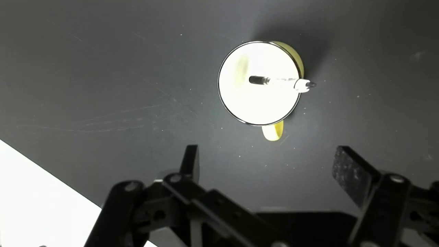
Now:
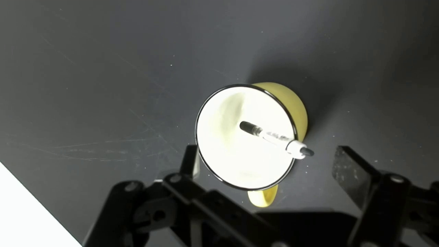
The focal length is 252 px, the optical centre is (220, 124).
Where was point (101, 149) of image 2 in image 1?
[118, 119]
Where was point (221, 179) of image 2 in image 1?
[241, 120]
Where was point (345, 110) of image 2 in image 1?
[333, 59]
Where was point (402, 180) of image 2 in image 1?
on the gripper
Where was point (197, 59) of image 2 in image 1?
[204, 27]
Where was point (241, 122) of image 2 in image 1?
[250, 77]
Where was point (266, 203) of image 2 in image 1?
[277, 137]
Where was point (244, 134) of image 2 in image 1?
[253, 86]
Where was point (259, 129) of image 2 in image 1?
[267, 79]
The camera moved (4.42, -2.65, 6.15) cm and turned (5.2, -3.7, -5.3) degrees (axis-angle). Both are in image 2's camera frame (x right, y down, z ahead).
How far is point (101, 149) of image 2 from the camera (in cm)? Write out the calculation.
Same point in image 1: (118, 119)
Lens distortion: small
Corrected for the turn = (118, 119) rotated by (-5.2, 3.7, 5.3) degrees = (136, 133)
Disparity in x = 136 - 101 = 35 px
Pixels from centre = 136 - 220 = -84 px
Depth = (focal length * move right - pixels from centre * move ahead) / disparity = (252 * 4.42 - (-84) * 6.15) / 35 = (1113.84 - (-516.6)) / 35 = 1630.44 / 35 = 46.6 cm
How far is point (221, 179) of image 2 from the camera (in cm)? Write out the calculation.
Same point in image 1: (241, 120)
Lens distortion: small
Corrected for the turn = (241, 120) rotated by (-5.2, 3.7, 5.3) degrees = (257, 146)
Disparity in x = 257 - 221 = 36 px
Pixels from centre = 257 - 220 = 37 px
Depth = (focal length * move right - pixels from centre * move ahead) / disparity = (252 * 4.42 - 37 * 6.15) / 36 = (1113.84 - 227.55) / 36 = 886.29 / 36 = 24.6 cm
